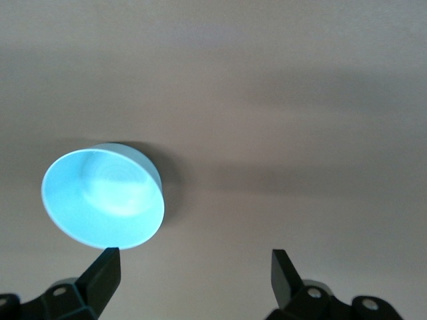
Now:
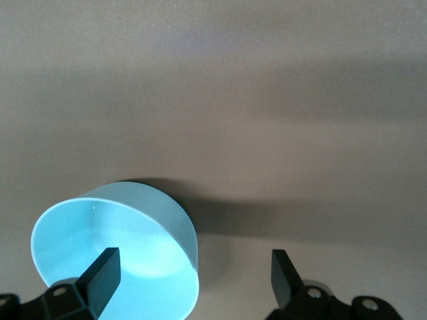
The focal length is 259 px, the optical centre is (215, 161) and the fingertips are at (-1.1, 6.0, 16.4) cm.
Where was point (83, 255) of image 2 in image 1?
[73, 200]
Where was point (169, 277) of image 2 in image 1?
[138, 216]
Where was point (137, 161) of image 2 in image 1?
[123, 128]
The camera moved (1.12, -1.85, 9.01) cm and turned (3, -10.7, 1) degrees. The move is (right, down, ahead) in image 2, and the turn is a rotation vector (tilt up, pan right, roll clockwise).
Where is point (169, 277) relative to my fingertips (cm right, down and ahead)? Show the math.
Same point in image 1: (138, 216)
Lens distortion: small
With the camera's turn undone = (138, 216) rotated by (-3, 10.7, -1) degrees = (189, 229)
Parallax in y = 229 - 277 = -48 px
Pixels from centre = 229 - 161 = 68 px
Depth = (focal length * move down - pixels from centre * move ahead) / parallax = (259 * (-1.85) - 68 * 9.01) / (-48) = (-479.15 - 612.68) / (-48) = -1091.83 / (-48) = 22.7 cm
Right of the camera = (x - centre x) * depth / focal length = (169 - 215) * 22.7 / 259 = -4.0 cm
Down from the camera = (y - centre y) * depth / focal length = (277 - 161) * 22.7 / 259 = 10.2 cm
From the fingertips = (right, down, depth) - fingertips = (-4.0, 10.2, 22.7) - (-1.1, 6.0, 16.4) = (-2.9, 4.2, 6.3) cm
Is that point where the fingertips would close? no
